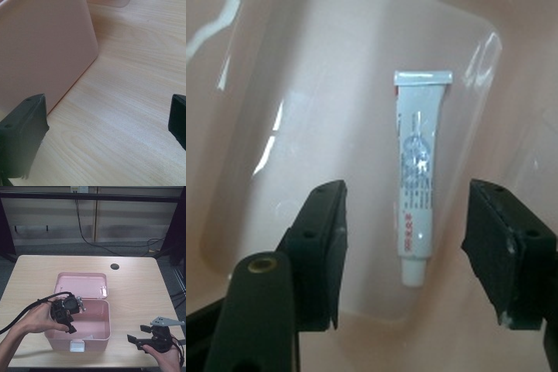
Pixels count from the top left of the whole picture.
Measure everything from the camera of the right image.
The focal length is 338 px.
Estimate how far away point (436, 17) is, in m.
0.21
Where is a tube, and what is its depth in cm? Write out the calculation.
Position in the image: (417, 182)
Opposite edges: (423, 71), (423, 284)
Span in pixels = 284 - 71 = 213 px
True span ~ 13.3 cm
Distance = focal length * true span / span in pixels = 338 * 13.3 / 213 = 21.1 cm
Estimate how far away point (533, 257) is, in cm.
7.2
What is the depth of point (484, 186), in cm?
10.0
